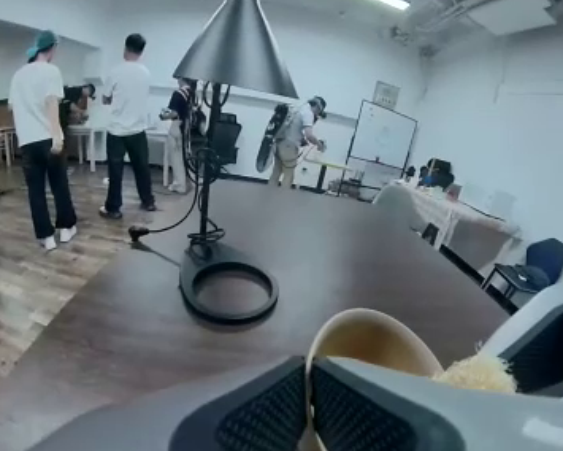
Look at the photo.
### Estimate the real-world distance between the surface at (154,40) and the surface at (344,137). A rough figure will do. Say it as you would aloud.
three hundred thirty-nine centimetres

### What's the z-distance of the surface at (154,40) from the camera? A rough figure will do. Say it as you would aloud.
three hundred three centimetres

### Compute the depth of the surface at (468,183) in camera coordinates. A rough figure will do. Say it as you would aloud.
one hundred ninety centimetres

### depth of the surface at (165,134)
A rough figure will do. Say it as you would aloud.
three hundred twelve centimetres

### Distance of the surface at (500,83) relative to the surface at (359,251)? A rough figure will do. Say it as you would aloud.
three hundred twelve centimetres

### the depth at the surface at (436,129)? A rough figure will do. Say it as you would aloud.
two hundred ninety-nine centimetres

